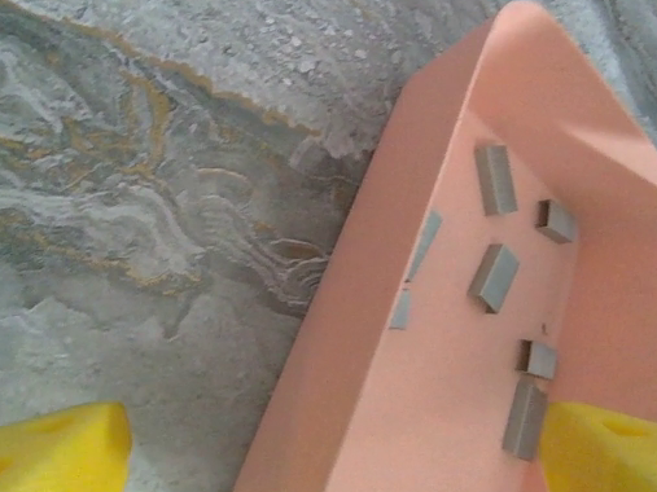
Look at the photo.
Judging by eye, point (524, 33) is fifteen centimetres from the camera.
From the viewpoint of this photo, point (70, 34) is twelve centimetres away.
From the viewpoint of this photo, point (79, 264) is eleven centimetres away.
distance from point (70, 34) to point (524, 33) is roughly twelve centimetres
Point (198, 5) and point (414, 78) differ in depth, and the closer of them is point (198, 5).
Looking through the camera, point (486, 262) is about nineteen centimetres away.
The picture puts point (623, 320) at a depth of nineteen centimetres.
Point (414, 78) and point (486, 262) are seven centimetres apart.
